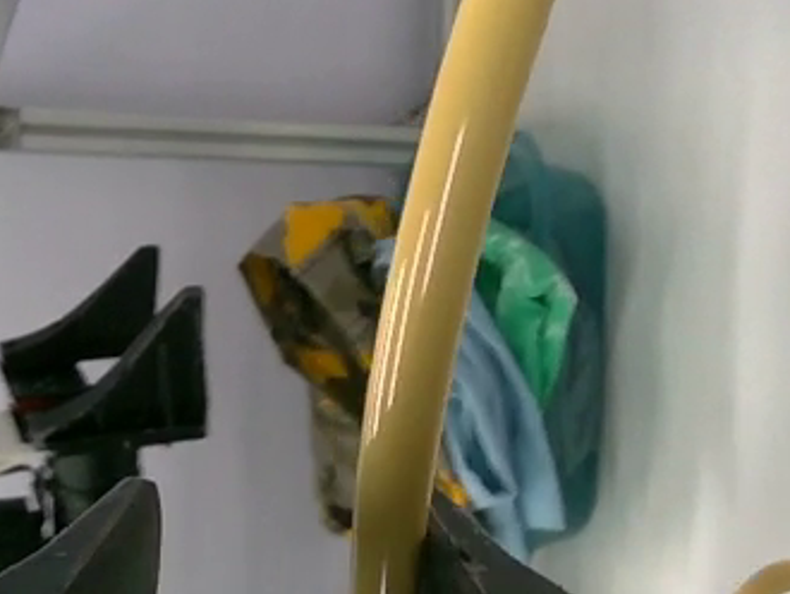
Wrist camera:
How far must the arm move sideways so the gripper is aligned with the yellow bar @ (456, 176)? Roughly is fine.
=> It's 2cm to the right.
